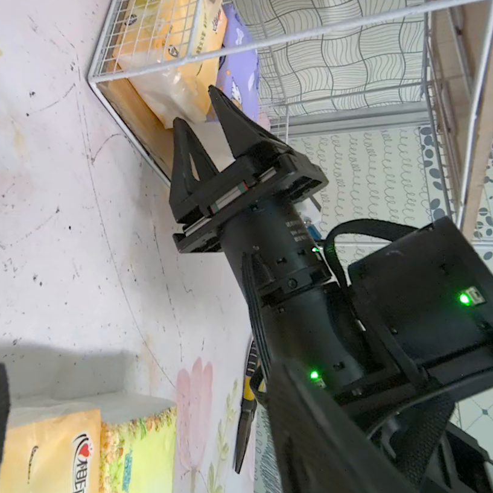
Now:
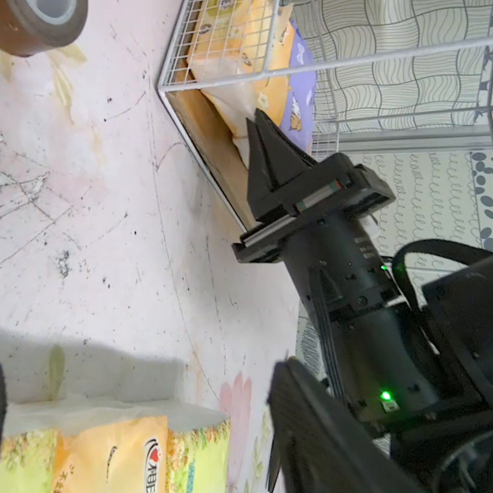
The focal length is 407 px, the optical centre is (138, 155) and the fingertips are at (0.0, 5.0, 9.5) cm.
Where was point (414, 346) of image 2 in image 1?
[341, 324]
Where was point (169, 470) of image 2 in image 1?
[103, 463]
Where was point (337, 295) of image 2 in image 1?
[268, 279]
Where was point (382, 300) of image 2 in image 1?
[312, 281]
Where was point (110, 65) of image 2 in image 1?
[31, 58]
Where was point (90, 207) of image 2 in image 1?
[14, 204]
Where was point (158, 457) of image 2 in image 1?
[89, 451]
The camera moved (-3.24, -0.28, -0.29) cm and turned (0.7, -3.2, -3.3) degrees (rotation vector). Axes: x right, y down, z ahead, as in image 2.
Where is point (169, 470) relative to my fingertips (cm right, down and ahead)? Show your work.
In image 1: (103, 463)
Lens distortion: small
Without the rotation = (103, 463) rotated by (-0.7, 3.2, 3.3) degrees = (108, 468)
Disparity in x = 108 - 169 = -61 px
Pixels from centre = 108 - 138 = -30 px
Depth = (focal length * move right - pixels from centre * move ahead) / disparity = (407 * (-3.24) - (-30) * (-0.29)) / (-61) = (-1318.68 - 8.7) / (-61) = -1327.38 / (-61) = 21.8 cm
Right of the camera: about 1.7 cm
Down from the camera: about 15.8 cm
Offset = (right, down, depth) - fingertips = (1.7, 15.8, 21.8) - (0.0, 5.0, 9.5) = (1.7, 10.8, 12.3) cm
Would the fingertips close on that exact spot? no
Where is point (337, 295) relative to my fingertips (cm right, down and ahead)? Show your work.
In image 1: (268, 279)
Lens distortion: small
Without the rotation = (268, 279) rotated by (-0.7, 3.2, 3.3) degrees = (286, 295)
Disparity in x = 286 - 337 = -51 px
Pixels from centre = 286 - 138 = 148 px
Depth = (focal length * move right - pixels from centre * move ahead) / disparity = (407 * (-3.24) - 148 * (-0.29)) / (-51) = (-1318.68 - (-42.92)) / (-51) = -1275.76 / (-51) = 25.0 cm
Right of the camera: about 12.3 cm
Down from the camera: about 8.1 cm
Offset = (right, down, depth) - fingertips = (12.3, 8.1, 25.0) - (0.0, 5.0, 9.5) = (12.3, 3.1, 15.5) cm
Would the fingertips close on that exact spot? no
